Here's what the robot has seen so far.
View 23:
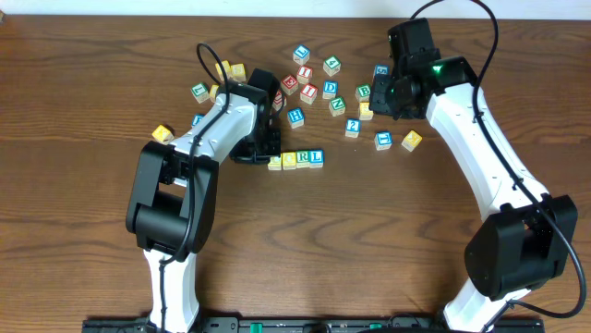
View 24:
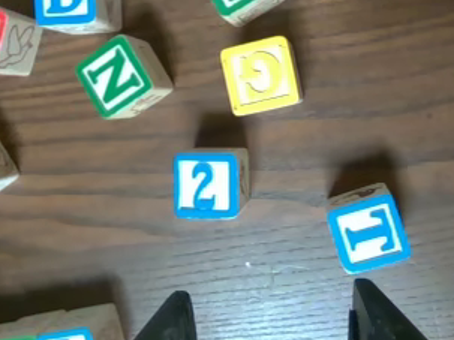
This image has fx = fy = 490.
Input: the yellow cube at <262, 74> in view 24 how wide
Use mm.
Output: I'd say 32 mm.
